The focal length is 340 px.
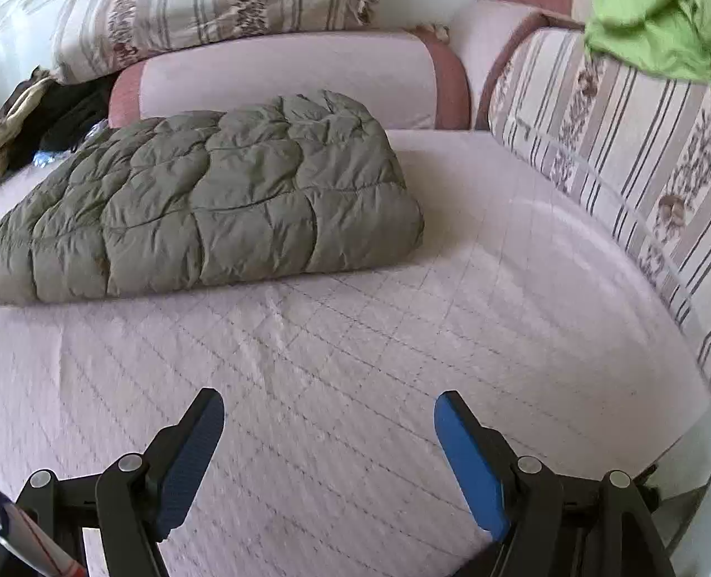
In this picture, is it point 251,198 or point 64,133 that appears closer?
point 251,198

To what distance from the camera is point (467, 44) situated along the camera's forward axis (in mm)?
686

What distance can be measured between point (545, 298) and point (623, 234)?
25.7 cm

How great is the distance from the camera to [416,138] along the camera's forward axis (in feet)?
2.090

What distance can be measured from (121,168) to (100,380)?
9.37 inches

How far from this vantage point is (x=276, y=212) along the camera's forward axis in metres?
0.288

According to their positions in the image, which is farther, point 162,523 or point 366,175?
point 366,175

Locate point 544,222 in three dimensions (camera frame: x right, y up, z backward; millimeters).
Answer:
(293, 104, -468)

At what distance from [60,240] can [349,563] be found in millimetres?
377

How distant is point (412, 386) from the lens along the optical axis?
0.887ft

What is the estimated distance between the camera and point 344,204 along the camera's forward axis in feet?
0.987

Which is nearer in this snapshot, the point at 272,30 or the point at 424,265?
the point at 424,265

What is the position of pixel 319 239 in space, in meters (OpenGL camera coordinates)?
(-0.032, 0.044, -0.303)

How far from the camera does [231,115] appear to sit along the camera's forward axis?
1.295 feet

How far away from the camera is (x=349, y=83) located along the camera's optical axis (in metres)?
0.630

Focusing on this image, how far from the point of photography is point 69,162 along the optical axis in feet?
1.034

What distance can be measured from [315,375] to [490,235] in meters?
0.296
